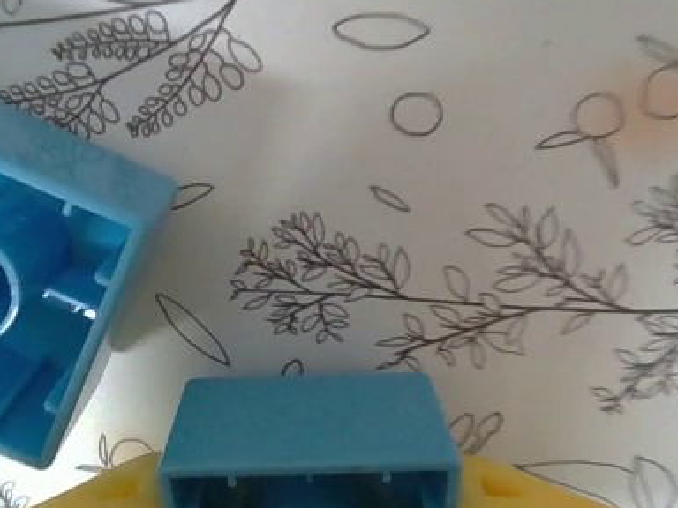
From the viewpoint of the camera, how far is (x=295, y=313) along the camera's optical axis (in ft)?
0.311

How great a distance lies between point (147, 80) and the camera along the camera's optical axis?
0.085 meters

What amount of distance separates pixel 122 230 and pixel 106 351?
15mm

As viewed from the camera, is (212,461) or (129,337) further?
(129,337)

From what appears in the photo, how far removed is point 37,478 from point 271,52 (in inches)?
2.81

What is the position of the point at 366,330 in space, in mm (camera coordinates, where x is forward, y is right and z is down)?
(96, 4, 11)

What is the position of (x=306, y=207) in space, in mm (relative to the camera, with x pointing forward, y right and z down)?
(90, -4, -6)

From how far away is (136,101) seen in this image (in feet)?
0.280

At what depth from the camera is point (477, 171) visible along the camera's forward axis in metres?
0.090

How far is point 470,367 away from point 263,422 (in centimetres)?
3.3

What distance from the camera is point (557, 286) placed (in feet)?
0.312

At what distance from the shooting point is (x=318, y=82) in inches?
3.37

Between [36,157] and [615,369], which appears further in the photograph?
[615,369]

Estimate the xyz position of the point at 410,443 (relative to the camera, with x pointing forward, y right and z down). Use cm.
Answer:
(7.6, 0.8, 2.1)

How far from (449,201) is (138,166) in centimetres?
4.0

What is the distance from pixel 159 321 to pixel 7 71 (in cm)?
3.8

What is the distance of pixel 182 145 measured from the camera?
8.7 centimetres

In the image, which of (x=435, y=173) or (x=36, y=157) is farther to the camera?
(x=435, y=173)

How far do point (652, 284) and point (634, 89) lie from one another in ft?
0.088

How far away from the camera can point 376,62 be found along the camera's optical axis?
85 mm

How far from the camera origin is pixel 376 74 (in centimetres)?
8.6
